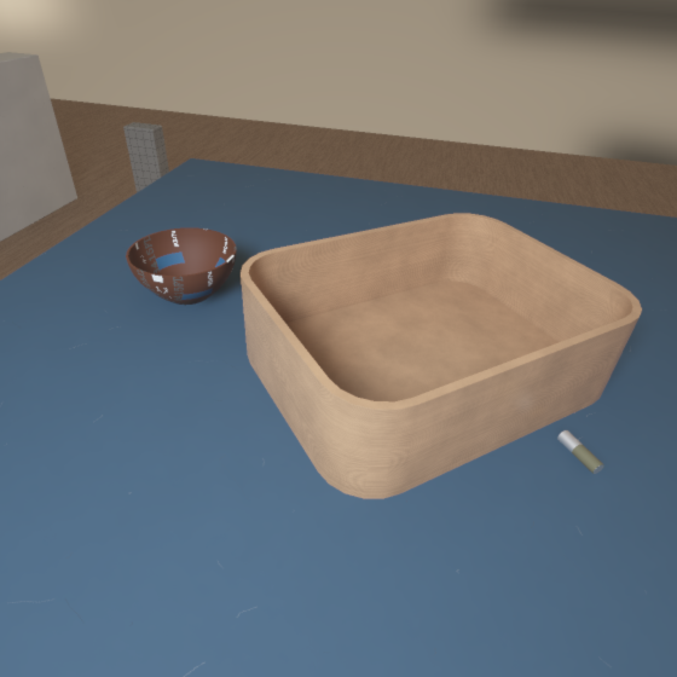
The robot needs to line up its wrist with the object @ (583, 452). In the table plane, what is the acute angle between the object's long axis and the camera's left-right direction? 66°
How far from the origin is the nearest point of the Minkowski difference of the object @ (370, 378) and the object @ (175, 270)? 8 centimeters
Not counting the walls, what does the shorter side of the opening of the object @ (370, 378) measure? 29 centimeters
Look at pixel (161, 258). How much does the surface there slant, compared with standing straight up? 31°
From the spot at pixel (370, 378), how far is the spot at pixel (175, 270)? 37 centimeters
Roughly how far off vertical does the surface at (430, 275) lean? 0°
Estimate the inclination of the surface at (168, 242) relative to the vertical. 17°
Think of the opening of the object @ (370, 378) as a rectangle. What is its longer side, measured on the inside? 38 centimeters
